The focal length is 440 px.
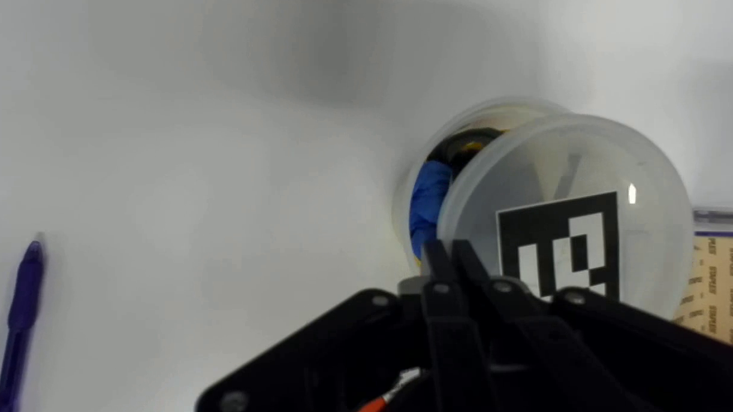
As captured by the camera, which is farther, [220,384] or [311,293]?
[311,293]

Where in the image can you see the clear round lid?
(540,177)

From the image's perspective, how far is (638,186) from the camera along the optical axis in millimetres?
194

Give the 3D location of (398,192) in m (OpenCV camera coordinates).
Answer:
(0.020, -0.008, 0.278)

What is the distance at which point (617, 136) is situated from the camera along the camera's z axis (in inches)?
7.38

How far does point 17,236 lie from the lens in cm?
23.8

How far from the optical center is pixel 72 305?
24.4 centimetres

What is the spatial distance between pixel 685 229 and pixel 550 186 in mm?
69

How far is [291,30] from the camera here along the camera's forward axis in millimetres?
262

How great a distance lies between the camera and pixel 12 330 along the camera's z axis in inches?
9.17

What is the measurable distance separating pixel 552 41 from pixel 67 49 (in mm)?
290

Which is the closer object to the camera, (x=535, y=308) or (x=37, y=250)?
(x=535, y=308)

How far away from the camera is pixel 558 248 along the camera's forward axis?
19.1 centimetres

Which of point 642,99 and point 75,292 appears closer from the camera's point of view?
point 75,292

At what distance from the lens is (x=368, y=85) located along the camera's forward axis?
27.2 centimetres

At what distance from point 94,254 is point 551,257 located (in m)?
0.238

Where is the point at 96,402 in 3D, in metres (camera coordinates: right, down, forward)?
(-0.152, 0.111, 0.247)

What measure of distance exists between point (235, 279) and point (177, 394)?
75 millimetres
